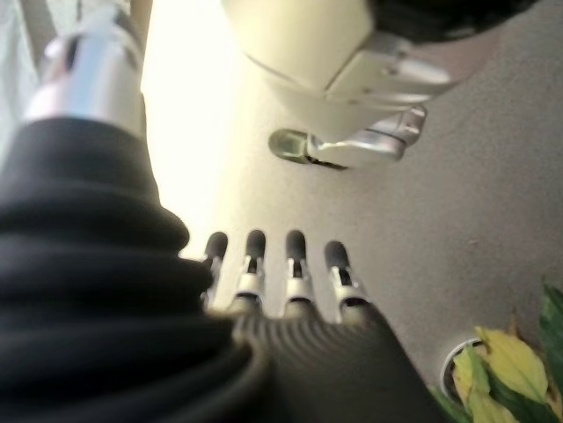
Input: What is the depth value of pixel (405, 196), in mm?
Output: 635 mm.
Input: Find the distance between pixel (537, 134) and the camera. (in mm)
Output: 599 mm.
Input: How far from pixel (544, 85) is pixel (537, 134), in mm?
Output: 102 mm.
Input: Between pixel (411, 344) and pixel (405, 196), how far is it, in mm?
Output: 333 mm.
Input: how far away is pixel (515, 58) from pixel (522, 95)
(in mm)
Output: 78 mm.
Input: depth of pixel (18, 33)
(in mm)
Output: 362 mm.
